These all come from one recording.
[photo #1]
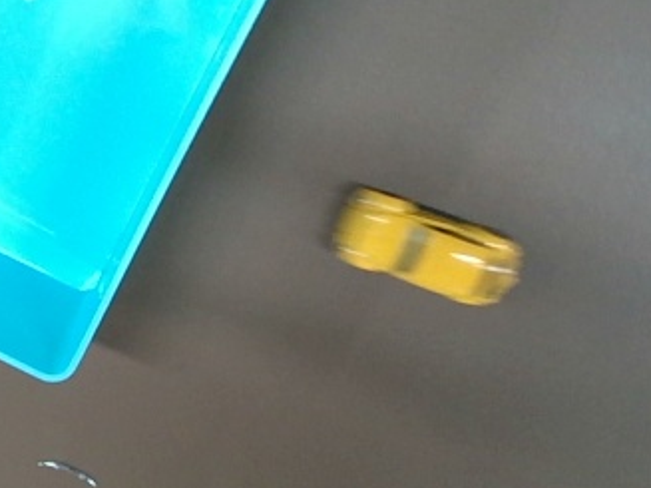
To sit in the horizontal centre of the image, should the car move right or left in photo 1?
left

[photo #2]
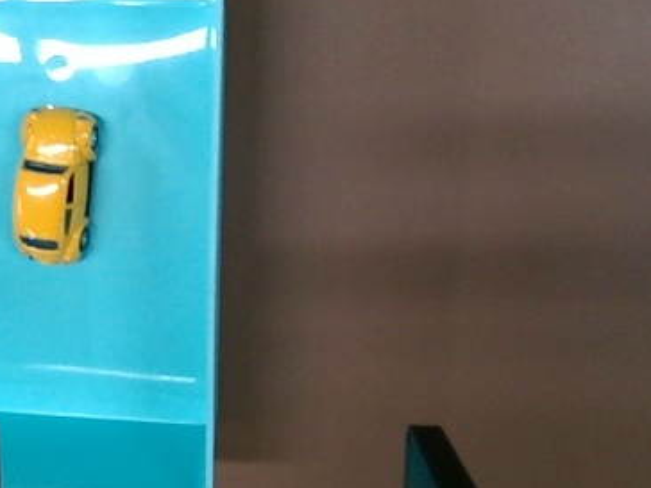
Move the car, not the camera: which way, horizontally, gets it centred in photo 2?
right

